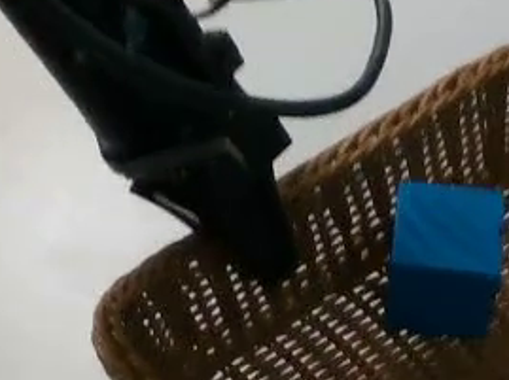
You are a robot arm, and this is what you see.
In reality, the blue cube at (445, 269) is 2 in wide.
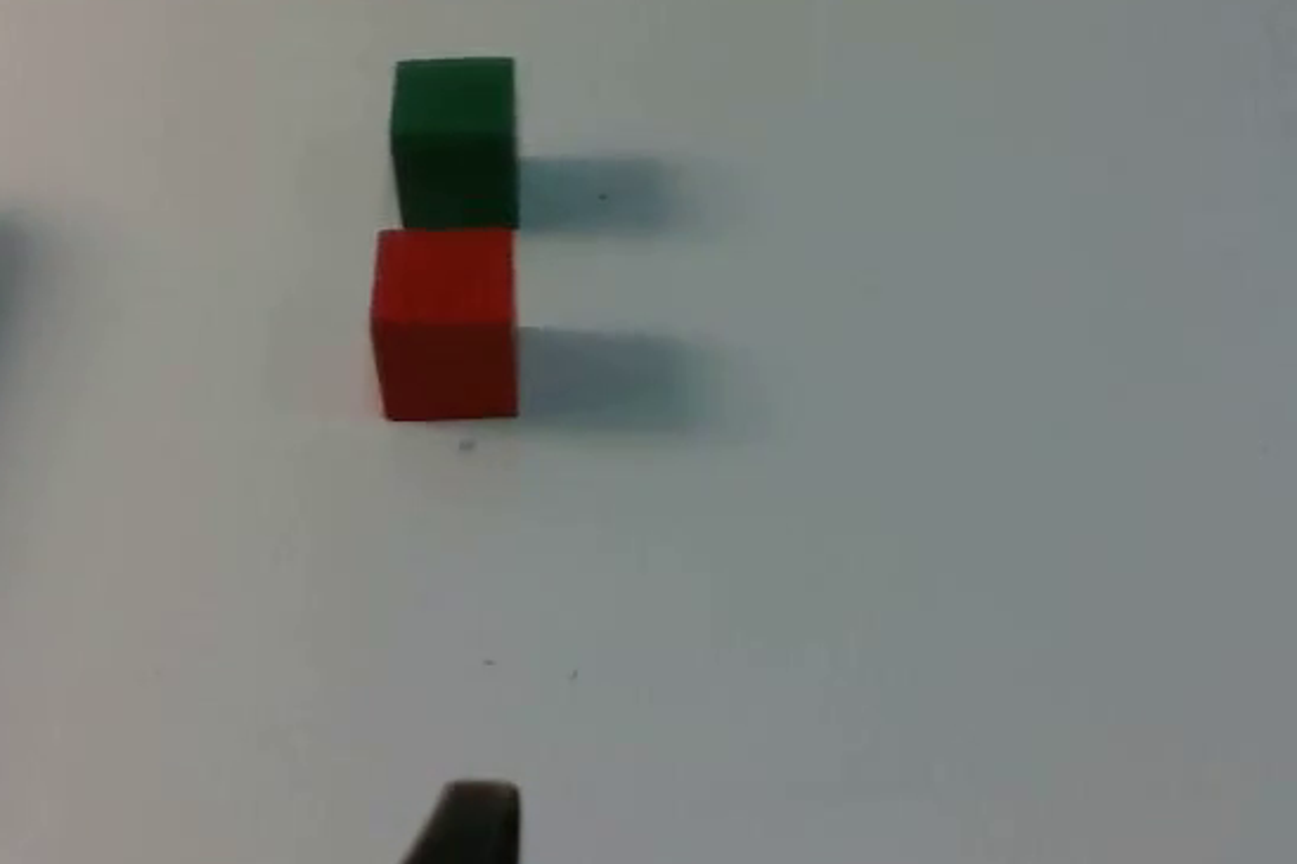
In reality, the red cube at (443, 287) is 2 in wide.
